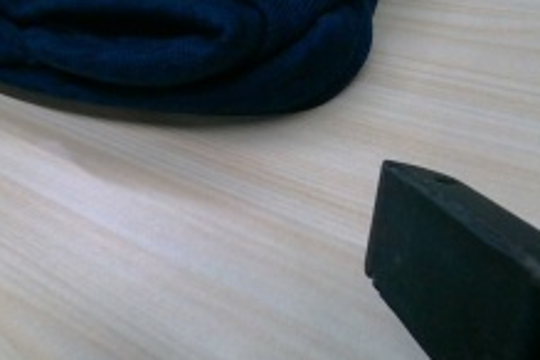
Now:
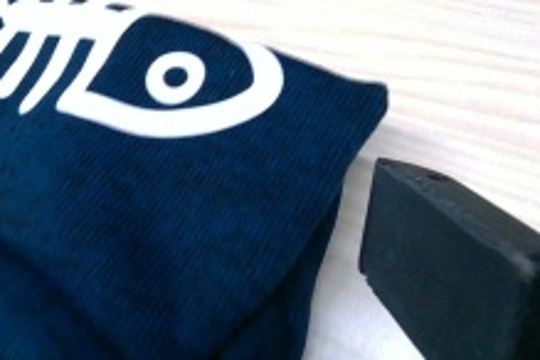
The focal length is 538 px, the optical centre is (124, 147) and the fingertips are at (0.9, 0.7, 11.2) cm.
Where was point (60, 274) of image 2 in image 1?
out of view
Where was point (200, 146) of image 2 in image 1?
out of view
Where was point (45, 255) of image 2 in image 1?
out of view
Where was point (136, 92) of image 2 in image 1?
out of view
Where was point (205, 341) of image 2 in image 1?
[307, 6]
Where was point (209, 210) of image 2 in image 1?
out of view
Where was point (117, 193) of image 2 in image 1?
out of view
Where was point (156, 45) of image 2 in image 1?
out of view
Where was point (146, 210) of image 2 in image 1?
out of view
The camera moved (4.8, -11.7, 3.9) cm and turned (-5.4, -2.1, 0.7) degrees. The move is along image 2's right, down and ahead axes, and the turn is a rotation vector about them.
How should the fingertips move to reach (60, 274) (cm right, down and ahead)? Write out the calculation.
Match in image 1: out of view, so can't triangulate
Depth by eye ~ 14.6 cm
Right of the camera = (x - centre x) * depth / focal length = (60 - 124) * 14.6 / 538 = -1.7 cm
Down from the camera = (y - centre y) * depth / focal length = (274 - 147) * 14.6 / 538 = 3.4 cm
From the fingertips = (right, down, depth) - fingertips = (-1.7, 3.4, 14.6) - (0.9, 0.7, 11.2) = (-2.6, 2.7, 3.4) cm
If I closed now, would that point be between the fingertips? no
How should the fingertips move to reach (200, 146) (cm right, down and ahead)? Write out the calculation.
Match in image 1: out of view, so can't triangulate
Depth by eye ~ 16.9 cm
Right of the camera = (x - centre x) * depth / focal length = (200 - 124) * 16.9 / 538 = 2.4 cm
Down from the camera = (y - centre y) * depth / focal length = (146 - 147) * 16.9 / 538 = 0.0 cm
From the fingertips = (right, down, depth) - fingertips = (2.4, 0.0, 16.9) - (0.9, 0.7, 11.2) = (1.5, -0.7, 5.7) cm
If I closed now, would that point be between the fingertips? no
